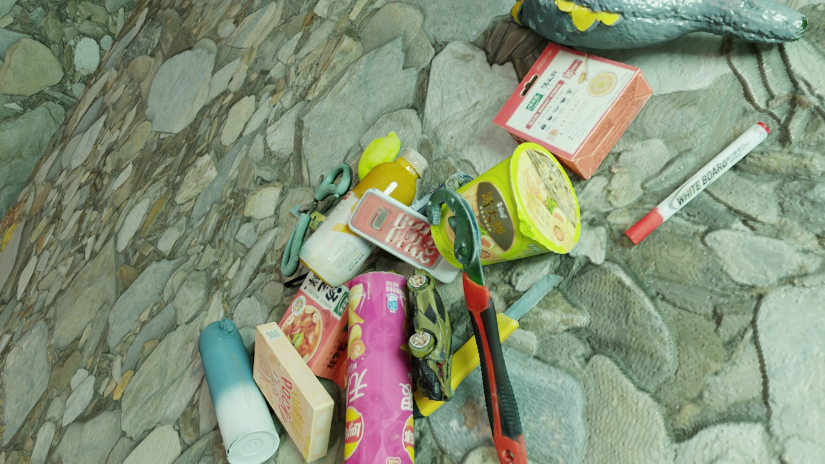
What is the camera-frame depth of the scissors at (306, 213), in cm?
81.8
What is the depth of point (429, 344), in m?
0.577
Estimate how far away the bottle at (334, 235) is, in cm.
70.8
